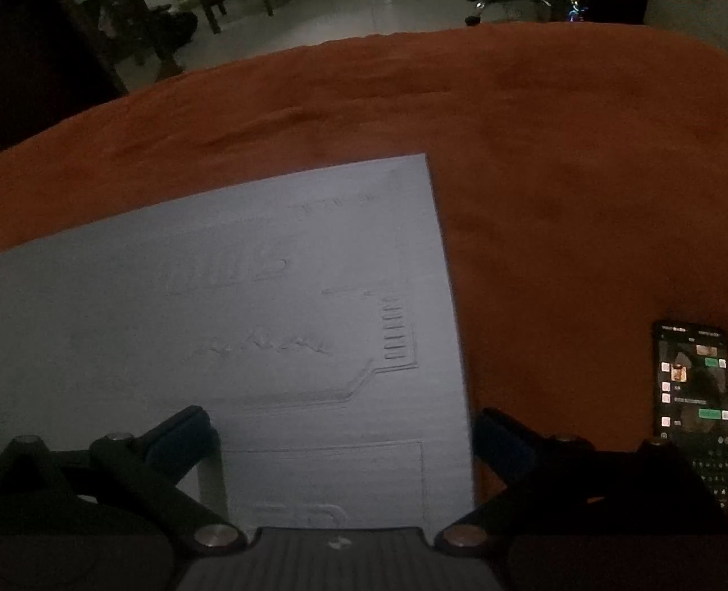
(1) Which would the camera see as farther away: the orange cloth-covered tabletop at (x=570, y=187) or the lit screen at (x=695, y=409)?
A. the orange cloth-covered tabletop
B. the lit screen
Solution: A
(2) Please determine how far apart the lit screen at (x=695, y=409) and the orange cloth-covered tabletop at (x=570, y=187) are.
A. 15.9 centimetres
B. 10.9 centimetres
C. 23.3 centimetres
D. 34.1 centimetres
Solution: C
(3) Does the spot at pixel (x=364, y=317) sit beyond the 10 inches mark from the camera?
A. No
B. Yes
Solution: A
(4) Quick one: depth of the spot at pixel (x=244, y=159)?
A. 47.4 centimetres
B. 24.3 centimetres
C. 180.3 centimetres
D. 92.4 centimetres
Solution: A
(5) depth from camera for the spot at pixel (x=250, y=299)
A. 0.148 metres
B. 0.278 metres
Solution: A
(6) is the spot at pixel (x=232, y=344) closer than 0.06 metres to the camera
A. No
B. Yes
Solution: A
